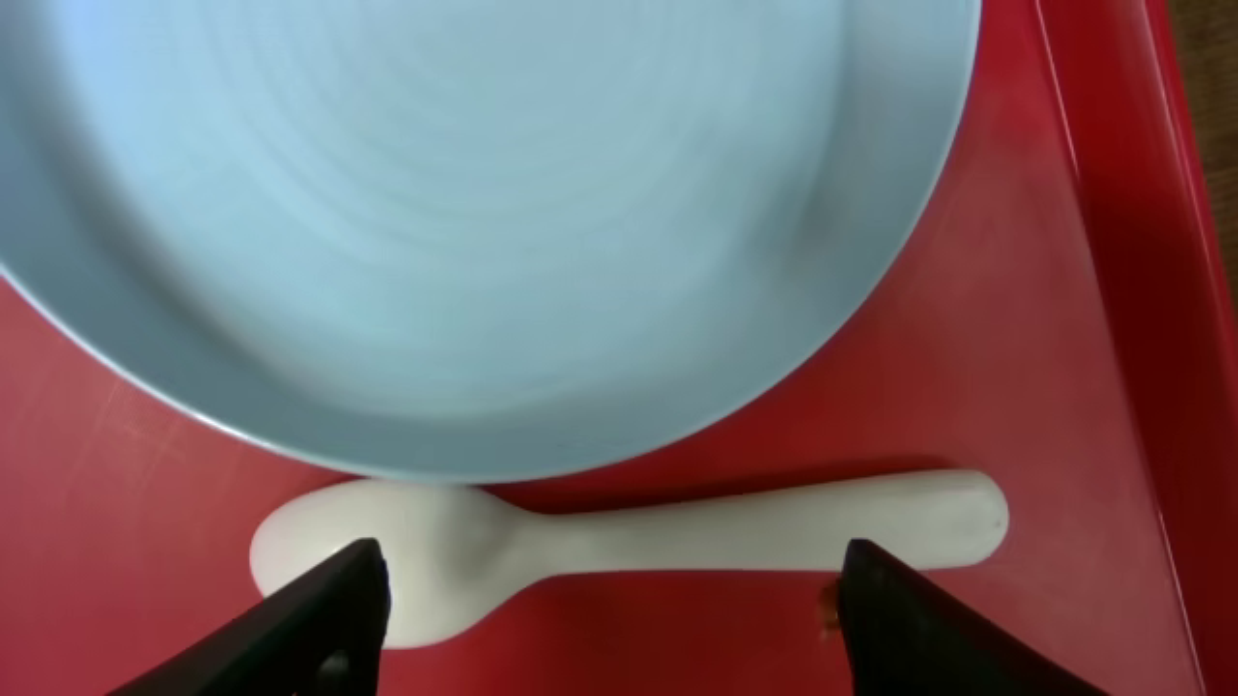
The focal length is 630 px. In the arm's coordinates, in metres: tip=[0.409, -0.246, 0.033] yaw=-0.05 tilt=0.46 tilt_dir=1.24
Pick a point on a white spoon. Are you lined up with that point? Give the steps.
White spoon: pixel (471, 550)
Spot straight below the gripper: (590, 507)
Offset right in the picture ~ -0.025 m
Offset up in the picture ~ -0.006 m
Picture right, in the arm's axes = (cos(yaw), sin(yaw)) = (cos(-0.05), sin(-0.05)) = (0.999, -0.050)
Picture up, in the arm's axes = (-sin(yaw), cos(yaw)) = (0.050, 0.999)
Move = offset right * picture right + offset up * picture up = -0.025 * (0.999, -0.050) + (-0.006) * (0.050, 0.999) = (-0.025, -0.005) m
Target = tip + move = (0.409, -0.246) + (-0.025, -0.005) = (0.384, -0.251) m
Distance to move = sqrt((-0.025)**2 + (-0.005)**2) = 0.025 m
Lined up (within 0.02 m)? 0.025 >= 0.02, so no
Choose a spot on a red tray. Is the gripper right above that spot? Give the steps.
Red tray: pixel (1030, 364)
Spot straight below the gripper: (590, 507)
Offset right in the picture ~ 0.104 m
Offset up in the picture ~ 0.031 m
Picture right, in the arm's axes = (cos(yaw), sin(yaw)) = (cos(-0.05), sin(-0.05)) = (0.999, -0.050)
Picture up, in the arm's axes = (-sin(yaw), cos(yaw)) = (0.050, 0.999)
Move = offset right * picture right + offset up * picture up = 0.104 * (0.999, -0.050) + 0.031 * (0.050, 0.999) = (0.105, 0.026) m
Target = tip + move = (0.409, -0.246) + (0.105, 0.026) = (0.514, -0.220) m
Distance to move = sqrt(0.105**2 + 0.026**2) = 0.108 m
Lined up (within 0.02 m)? 0.108 >= 0.02, so no
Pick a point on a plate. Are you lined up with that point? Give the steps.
Plate: pixel (457, 234)
Spot straight below the gripper: (590, 507)
Offset right in the picture ~ -0.028 m
Offset up in the picture ~ 0.056 m
Picture right, in the arm's axes = (cos(yaw), sin(yaw)) = (cos(-0.05), sin(-0.05)) = (0.999, -0.050)
Picture up, in the arm's axes = (-sin(yaw), cos(yaw)) = (0.050, 0.999)
Move = offset right * picture right + offset up * picture up = -0.028 * (0.999, -0.050) + 0.056 * (0.050, 0.999) = (-0.025, 0.057) m
Target = tip + move = (0.409, -0.246) + (-0.025, 0.057) = (0.384, -0.189) m
Distance to move = sqrt((-0.025)**2 + 0.057**2) = 0.062 m
Lined up (within 0.02 m)? 0.062 >= 0.02, so no
